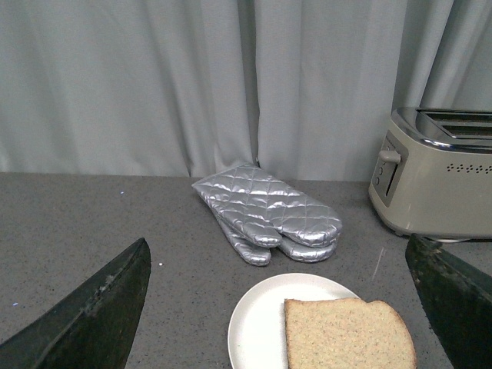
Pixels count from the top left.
Input: How far ahead along the tool axis is the bread seen at [346, 334] from the TCP?
[A] 7.7 cm
[B] 14.3 cm
Output: B
Input: The bread seen at [346, 334], left of the hand or right of it?
[A] right
[B] left
Output: A
